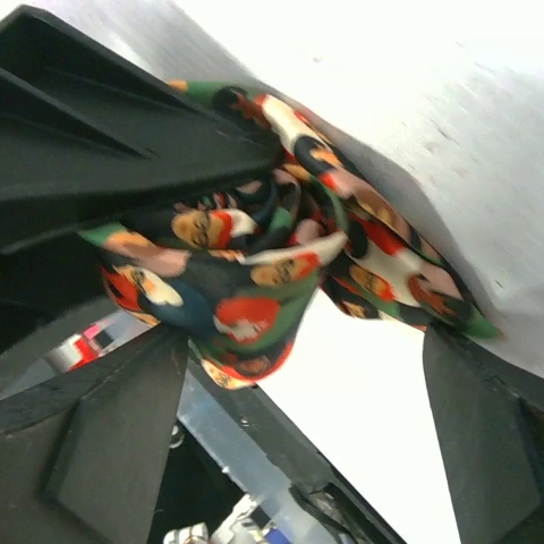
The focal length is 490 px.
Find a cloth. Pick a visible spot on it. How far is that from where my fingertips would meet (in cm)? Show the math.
Where the fingertips would meet: at (303, 331), depth ≈ 14.9 cm
Cloth: at (219, 261), depth ≈ 11.3 cm
Forward = object depth - fingertip depth = 11.3 - 14.9 = -3.6 cm
Right of the fingertips ≈ -1.9 cm
Down from the fingertips ≈ -2.1 cm
Total distance = sqrt(forward^2 + right^2 + down^2) = sqrt((-3.6)^2 + (-1.9)^2 + (-2.1)^2) = 4.6 cm
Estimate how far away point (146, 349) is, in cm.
11.5
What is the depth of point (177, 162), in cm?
13.4
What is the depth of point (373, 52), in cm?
11.0
